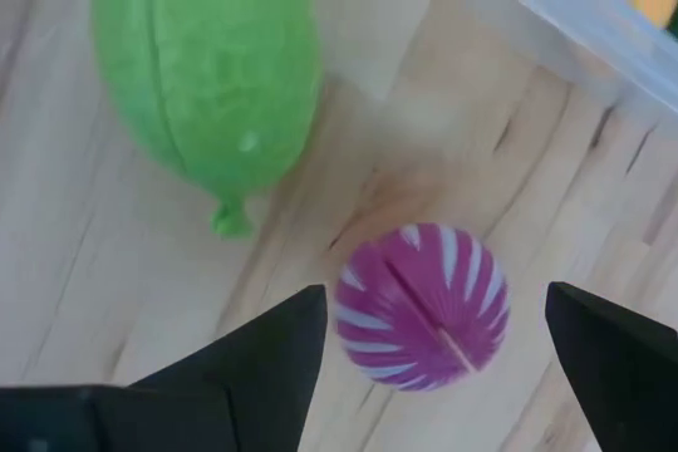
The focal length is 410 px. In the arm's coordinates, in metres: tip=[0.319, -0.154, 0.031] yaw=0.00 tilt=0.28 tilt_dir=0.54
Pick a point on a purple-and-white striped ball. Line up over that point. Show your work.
Purple-and-white striped ball: pixel (421, 288)
Going straight down, the gripper lands at: (437, 295)
Gap right in the picture ≈ -0.004 m
Gap up in the picture ≈ 0.002 m
Picture right, in the arm's axes = (cos(yaw), sin(yaw)) = (cos(0.00), sin(0.00)) = (1.000, 0.000)
Picture up, in the arm's axes = (-sin(yaw), cos(yaw)) = (0.000, 1.000)
Move = gap right × picture right + gap up × picture up = -0.004 × (1.000, 0.000) + 0.002 × (0.000, 1.000) = (-0.004, 0.002) m
Goal = tip + move = (0.319, -0.154) + (-0.004, 0.002) = (0.315, -0.152) m
Distance to move = √((-0.004)² + 0.002²) = 0.004 m
Lined up before moving (within 0.02 m)? 0.004 < 0.02, so yes
